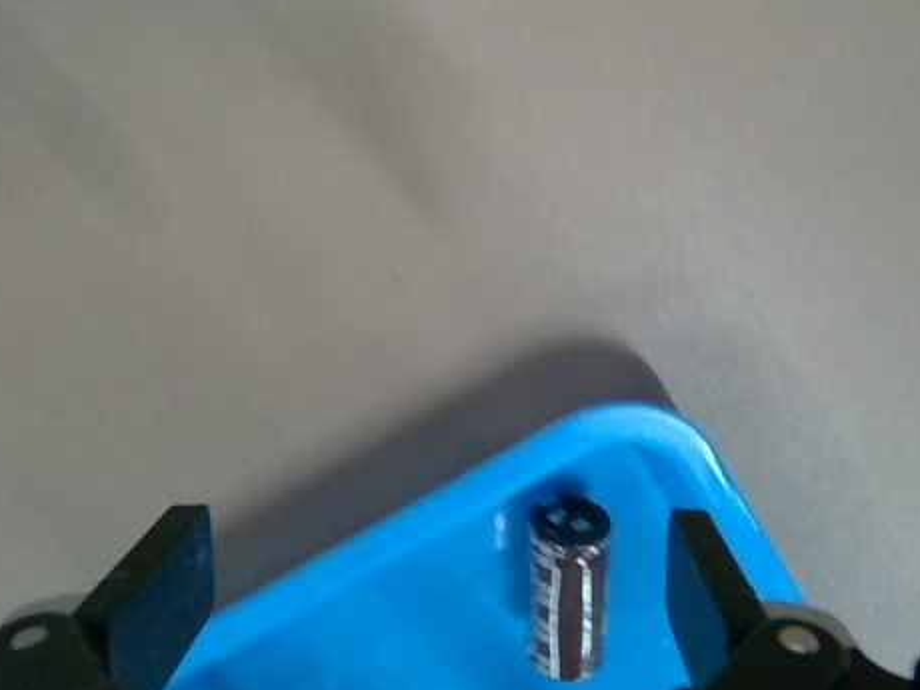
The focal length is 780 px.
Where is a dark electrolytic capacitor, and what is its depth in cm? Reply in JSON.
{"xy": [569, 529], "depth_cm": 27.3}
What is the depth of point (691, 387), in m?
0.283
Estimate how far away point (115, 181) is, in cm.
24.9
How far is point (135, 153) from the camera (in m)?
0.247
